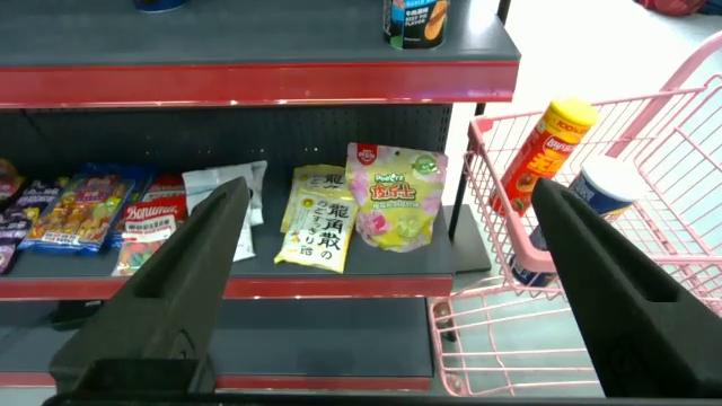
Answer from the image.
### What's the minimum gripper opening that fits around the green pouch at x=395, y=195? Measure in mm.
154 millimeters

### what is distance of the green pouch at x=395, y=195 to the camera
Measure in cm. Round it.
65 centimeters

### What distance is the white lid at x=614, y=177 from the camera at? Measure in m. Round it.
0.42 meters

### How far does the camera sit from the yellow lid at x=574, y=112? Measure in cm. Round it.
50 centimeters

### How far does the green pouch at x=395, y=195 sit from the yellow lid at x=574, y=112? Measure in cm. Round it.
29 centimeters

